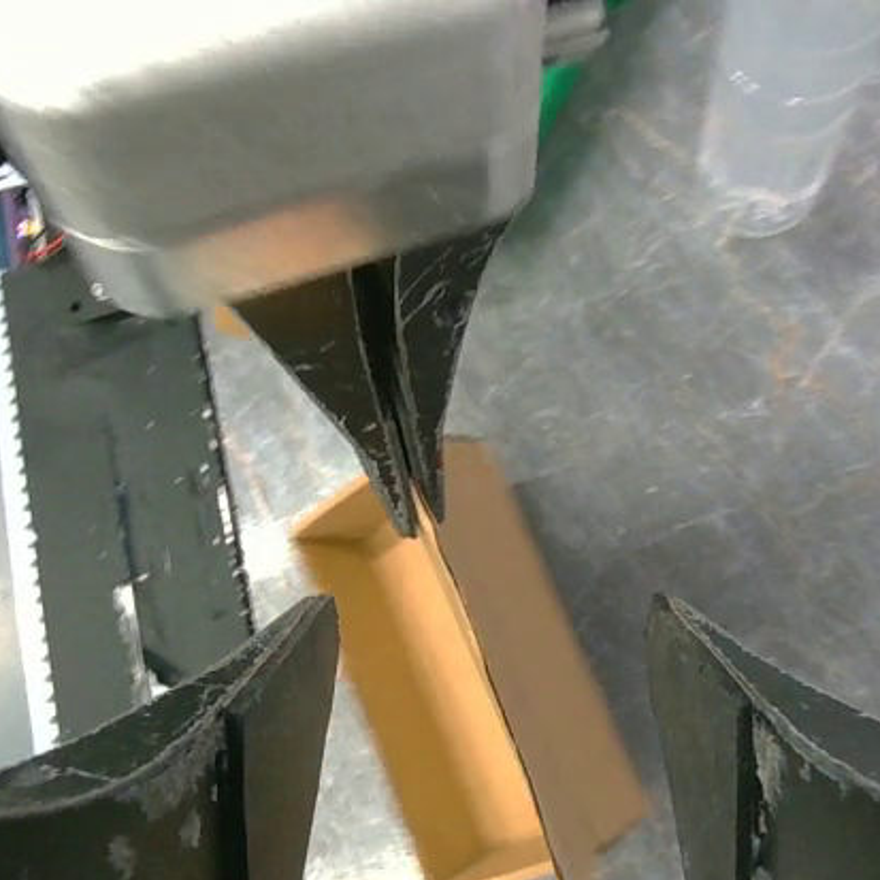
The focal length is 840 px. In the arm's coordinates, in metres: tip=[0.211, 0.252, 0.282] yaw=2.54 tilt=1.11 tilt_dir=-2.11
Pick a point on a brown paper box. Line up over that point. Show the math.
Brown paper box: pixel (459, 729)
Where the gripper would land: (563, 670)
Gap right in the picture ≈ -0.053 m
Gap up in the picture ≈ -0.028 m
Picture right, in the arm's axes = (cos(yaw), sin(yaw)) = (cos(2.54), sin(2.54)) = (-0.824, 0.566)
Picture up, in the arm's axes = (-sin(yaw), cos(yaw)) = (-0.566, -0.824)
Move = gap right × picture right + gap up × picture up = -0.053 × (-0.824, 0.566) + (-0.028) × (-0.566, -0.824) = (0.060, -0.007) m
Target = tip + move = (0.211, 0.252) + (0.060, -0.007) = (0.271, 0.245) m
Length of the move = √(0.060² + (-0.007)²) = 0.060 m
Lined up before the move (within 0.02 m)? 0.060 ≥ 0.02, so no
